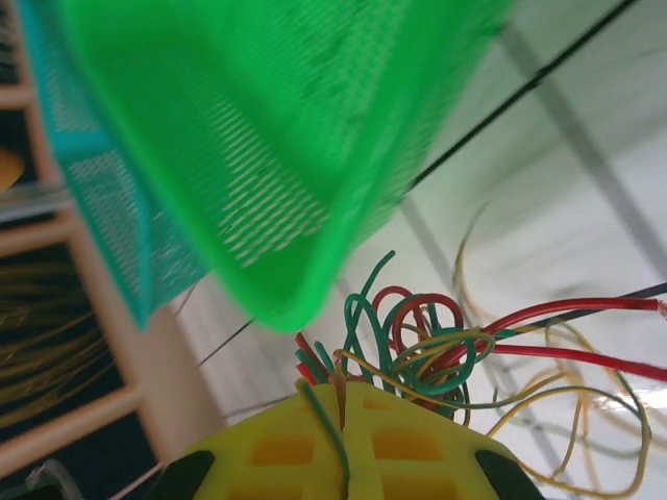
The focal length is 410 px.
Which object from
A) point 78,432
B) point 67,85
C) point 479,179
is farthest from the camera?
point 78,432

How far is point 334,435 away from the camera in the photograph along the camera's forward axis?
0.07 m

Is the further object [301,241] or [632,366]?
[301,241]

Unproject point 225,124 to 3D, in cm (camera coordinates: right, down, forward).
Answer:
(-8.5, -10.3, 32.4)

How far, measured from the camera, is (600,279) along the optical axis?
0.18 m

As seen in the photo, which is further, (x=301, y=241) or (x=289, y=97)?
(x=289, y=97)

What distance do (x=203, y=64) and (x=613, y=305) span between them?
0.35 metres

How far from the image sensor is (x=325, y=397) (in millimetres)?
82

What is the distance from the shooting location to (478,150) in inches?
8.08

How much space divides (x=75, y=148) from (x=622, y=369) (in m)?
0.70

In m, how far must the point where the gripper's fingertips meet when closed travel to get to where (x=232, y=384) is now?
0.58

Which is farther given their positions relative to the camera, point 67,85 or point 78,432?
point 78,432

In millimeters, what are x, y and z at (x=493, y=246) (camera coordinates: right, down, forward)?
(84, -4, 216)

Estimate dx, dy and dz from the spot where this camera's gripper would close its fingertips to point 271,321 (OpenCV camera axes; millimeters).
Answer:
(-36, 2, 131)

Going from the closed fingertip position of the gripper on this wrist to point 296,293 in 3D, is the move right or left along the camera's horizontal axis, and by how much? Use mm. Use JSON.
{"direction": "left", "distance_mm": 19}

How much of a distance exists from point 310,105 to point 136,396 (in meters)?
0.68

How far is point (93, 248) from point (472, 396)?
0.79m

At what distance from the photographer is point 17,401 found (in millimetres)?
666

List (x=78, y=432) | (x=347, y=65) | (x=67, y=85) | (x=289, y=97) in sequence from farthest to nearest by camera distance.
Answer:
(x=78, y=432) > (x=67, y=85) > (x=289, y=97) > (x=347, y=65)

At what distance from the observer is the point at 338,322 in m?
0.35

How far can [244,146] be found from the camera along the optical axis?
313mm

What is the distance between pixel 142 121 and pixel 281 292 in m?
0.19

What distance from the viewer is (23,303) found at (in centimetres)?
72.0

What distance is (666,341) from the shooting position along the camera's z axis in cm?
16.8

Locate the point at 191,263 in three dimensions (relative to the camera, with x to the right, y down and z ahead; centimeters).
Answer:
(-16.4, 1.0, 47.6)

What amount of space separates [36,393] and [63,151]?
0.41m

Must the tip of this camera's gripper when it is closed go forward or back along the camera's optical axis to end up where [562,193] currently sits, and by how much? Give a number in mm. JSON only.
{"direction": "forward", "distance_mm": 88}
